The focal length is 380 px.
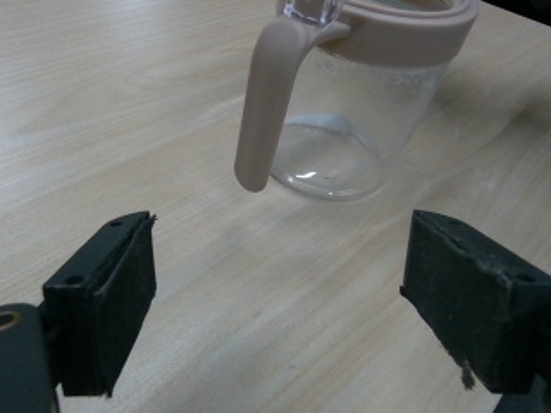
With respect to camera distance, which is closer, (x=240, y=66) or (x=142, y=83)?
(x=142, y=83)

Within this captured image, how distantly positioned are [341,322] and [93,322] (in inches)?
4.35

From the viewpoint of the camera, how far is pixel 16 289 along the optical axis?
0.453ft

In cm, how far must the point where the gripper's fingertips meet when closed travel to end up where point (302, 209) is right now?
7.9

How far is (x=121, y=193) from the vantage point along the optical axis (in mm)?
179

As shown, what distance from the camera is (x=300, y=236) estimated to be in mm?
180

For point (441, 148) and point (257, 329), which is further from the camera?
point (441, 148)

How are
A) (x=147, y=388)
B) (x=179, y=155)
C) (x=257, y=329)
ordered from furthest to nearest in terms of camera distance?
(x=179, y=155) → (x=257, y=329) → (x=147, y=388)

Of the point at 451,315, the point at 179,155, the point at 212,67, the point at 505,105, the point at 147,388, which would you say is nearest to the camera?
the point at 451,315

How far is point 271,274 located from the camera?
16.3cm

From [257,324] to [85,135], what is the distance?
0.143m

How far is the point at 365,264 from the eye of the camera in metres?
0.175

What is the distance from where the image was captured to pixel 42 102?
216mm

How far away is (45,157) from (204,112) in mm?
94

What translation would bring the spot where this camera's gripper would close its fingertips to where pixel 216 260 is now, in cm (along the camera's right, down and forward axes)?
(-2.8, 1.6, 4.9)

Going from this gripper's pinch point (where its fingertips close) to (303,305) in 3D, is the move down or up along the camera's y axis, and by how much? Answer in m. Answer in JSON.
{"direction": "down", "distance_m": 0.033}

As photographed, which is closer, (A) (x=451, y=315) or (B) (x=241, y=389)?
(A) (x=451, y=315)

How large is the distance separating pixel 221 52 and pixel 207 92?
0.195 ft

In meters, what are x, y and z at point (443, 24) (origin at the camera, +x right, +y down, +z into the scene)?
(0.058, -0.063, 0.132)

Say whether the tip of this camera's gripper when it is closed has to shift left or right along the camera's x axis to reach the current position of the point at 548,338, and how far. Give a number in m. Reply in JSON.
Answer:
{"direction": "right", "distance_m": 0.045}

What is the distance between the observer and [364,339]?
0.150 metres

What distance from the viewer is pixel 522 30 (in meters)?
0.415

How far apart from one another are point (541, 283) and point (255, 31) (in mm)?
311

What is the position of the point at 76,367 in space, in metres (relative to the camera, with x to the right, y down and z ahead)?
(-0.036, 0.029, 0.065)

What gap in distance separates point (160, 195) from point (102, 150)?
47mm

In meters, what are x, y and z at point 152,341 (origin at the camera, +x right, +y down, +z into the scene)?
(-0.045, 0.050, 0.134)

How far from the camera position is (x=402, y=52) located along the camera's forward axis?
0.135m
